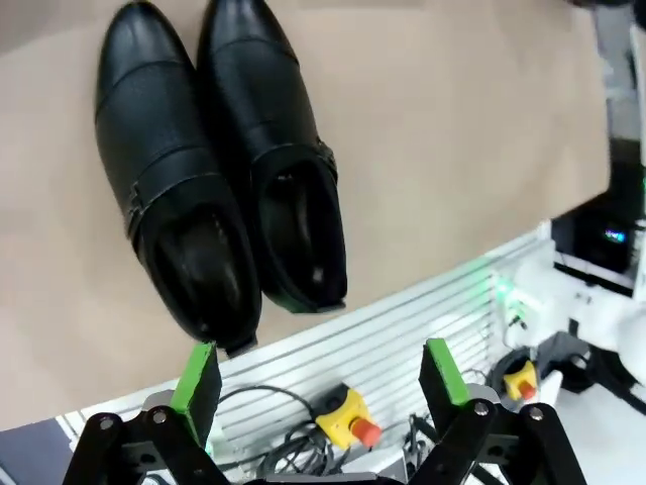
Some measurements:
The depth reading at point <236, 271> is 23.3 cm.
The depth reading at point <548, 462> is 7.0 cm.
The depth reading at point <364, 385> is 61.0 cm.
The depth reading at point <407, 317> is 61.3 cm.
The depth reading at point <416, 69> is 35.7 cm.
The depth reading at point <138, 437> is 8.6 cm.
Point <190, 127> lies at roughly 21.2 cm from the camera.
